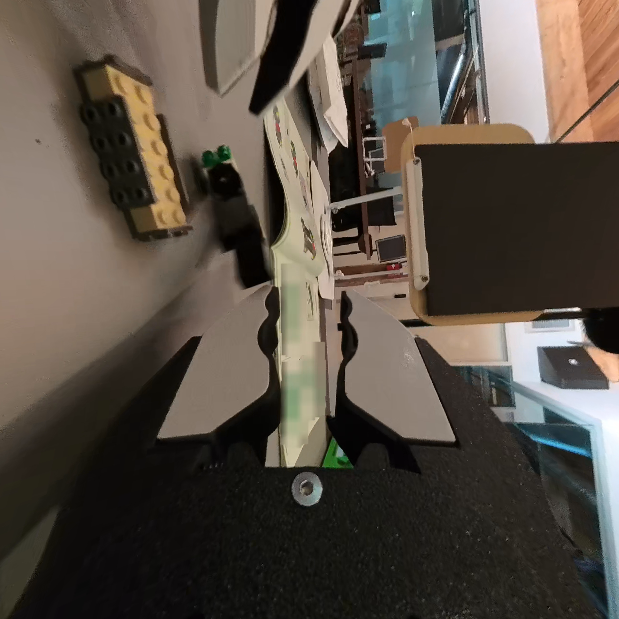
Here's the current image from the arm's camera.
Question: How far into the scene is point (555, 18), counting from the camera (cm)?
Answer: 324

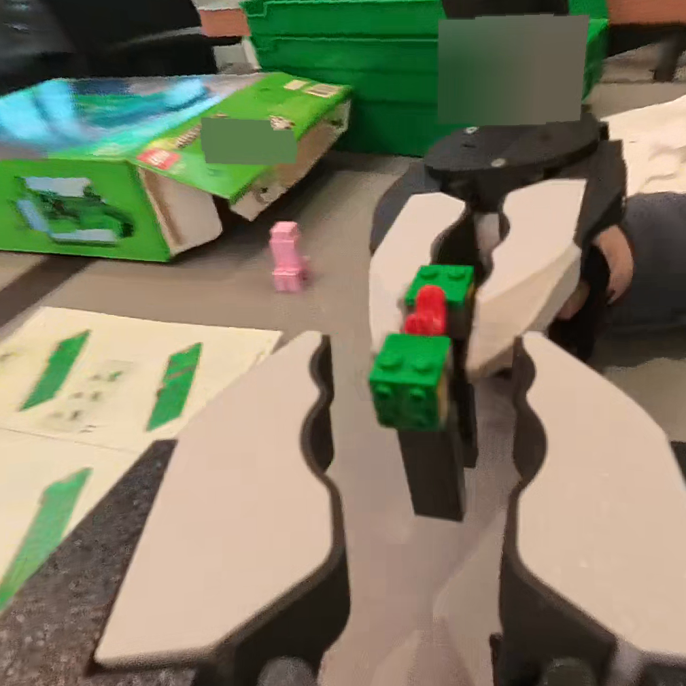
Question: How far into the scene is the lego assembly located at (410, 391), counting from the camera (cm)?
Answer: 12

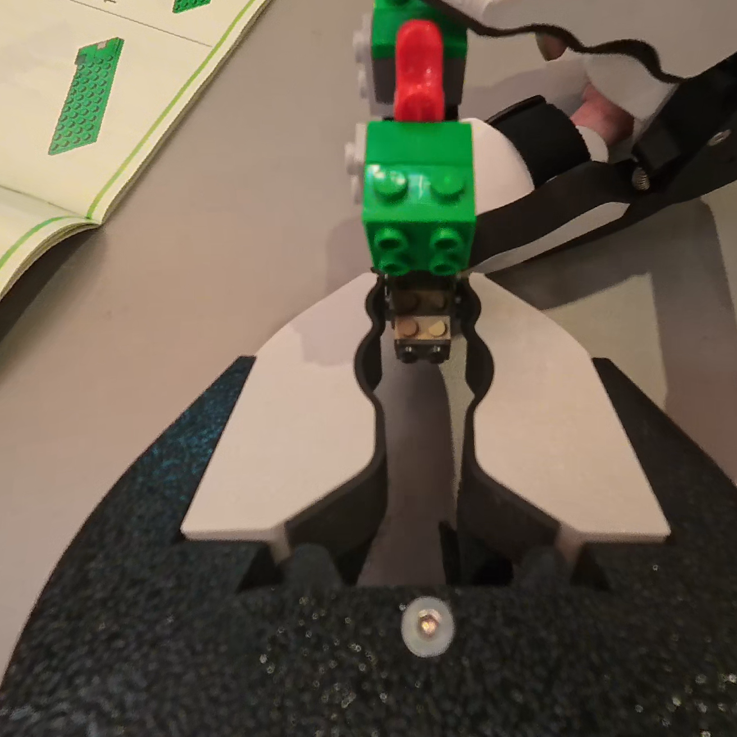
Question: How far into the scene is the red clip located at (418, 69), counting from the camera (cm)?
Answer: 6

